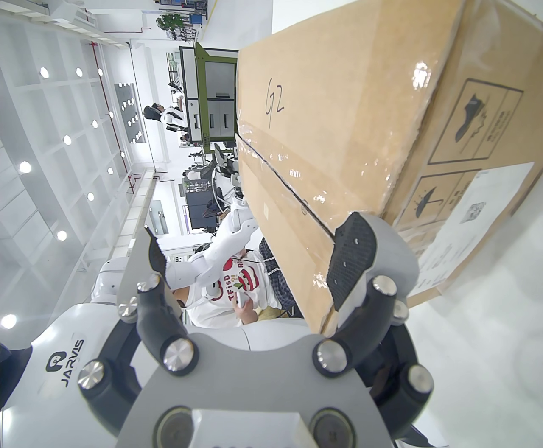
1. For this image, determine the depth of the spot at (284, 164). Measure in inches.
7.5 in
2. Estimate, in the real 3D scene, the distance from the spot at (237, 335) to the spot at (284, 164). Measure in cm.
43.4 cm
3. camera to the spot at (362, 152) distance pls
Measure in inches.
4.0 in
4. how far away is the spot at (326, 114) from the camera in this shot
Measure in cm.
12.2 cm
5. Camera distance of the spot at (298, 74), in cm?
14.1 cm
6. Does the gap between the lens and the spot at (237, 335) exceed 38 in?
No
